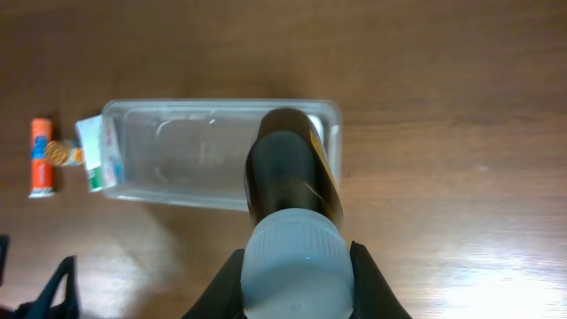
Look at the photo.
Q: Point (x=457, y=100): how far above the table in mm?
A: 0 mm
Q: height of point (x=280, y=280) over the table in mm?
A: 365 mm
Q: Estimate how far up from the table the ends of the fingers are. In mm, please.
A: 340 mm
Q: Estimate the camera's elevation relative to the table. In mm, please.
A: 432 mm
